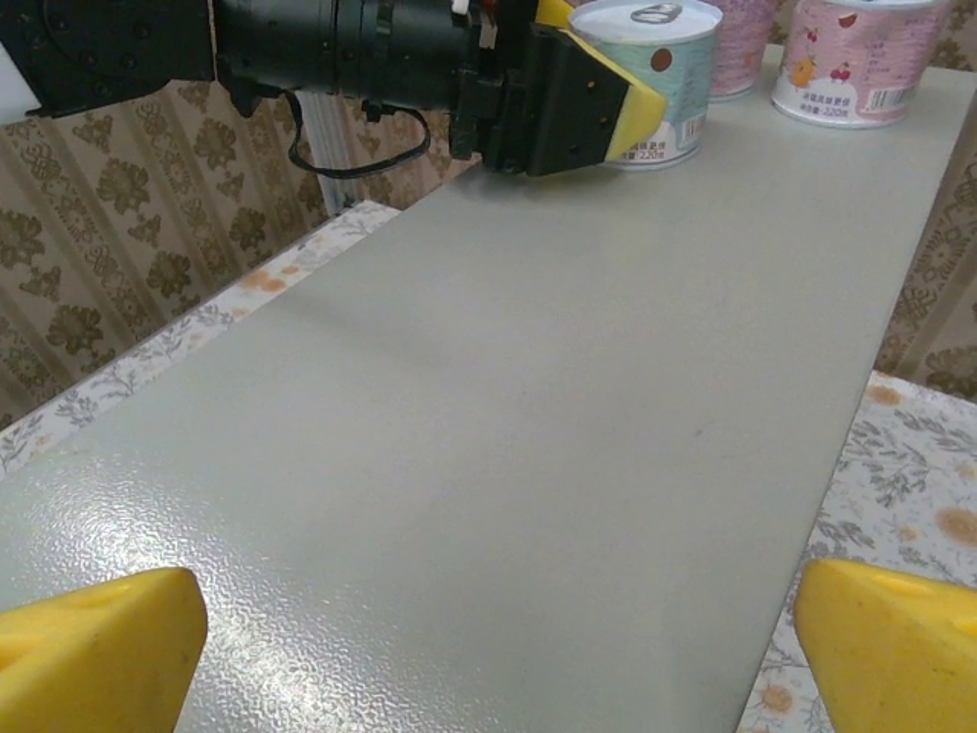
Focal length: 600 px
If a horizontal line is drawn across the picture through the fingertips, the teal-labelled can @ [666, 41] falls above it.
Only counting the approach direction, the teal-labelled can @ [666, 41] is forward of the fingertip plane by 23.5 cm.
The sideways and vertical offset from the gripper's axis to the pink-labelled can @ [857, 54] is 18.8 cm to the right and 8.9 cm up.
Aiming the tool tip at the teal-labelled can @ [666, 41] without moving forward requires 7.9 cm to the right and 9.2 cm up.
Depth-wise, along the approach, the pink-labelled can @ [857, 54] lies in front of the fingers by 27.0 cm.
